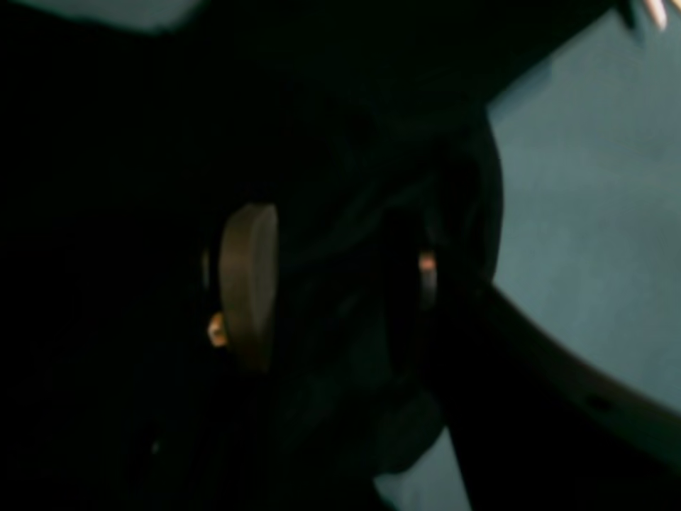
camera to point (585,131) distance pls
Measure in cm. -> Approximately 19.5 cm.
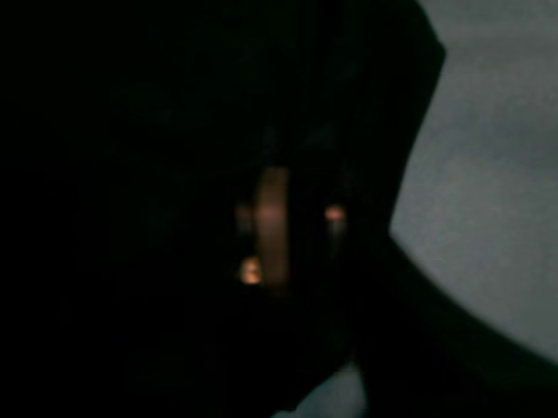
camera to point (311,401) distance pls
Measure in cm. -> Approximately 14.0 cm.
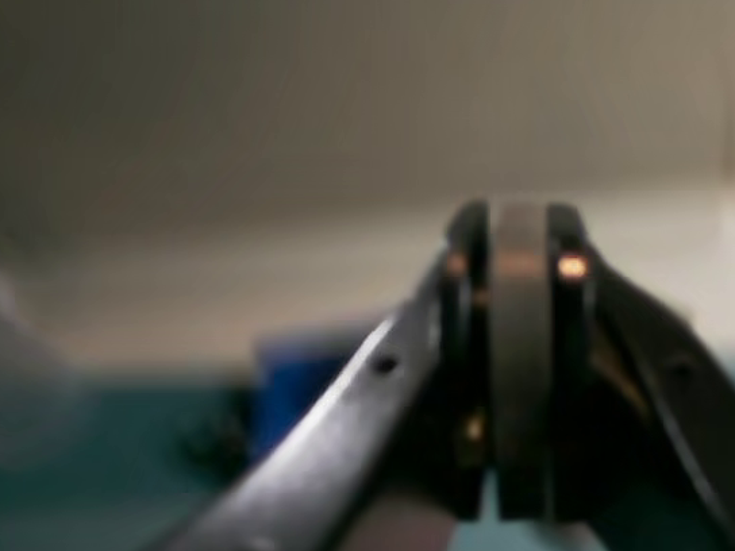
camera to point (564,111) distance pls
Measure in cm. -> Approximately 49.0 cm.
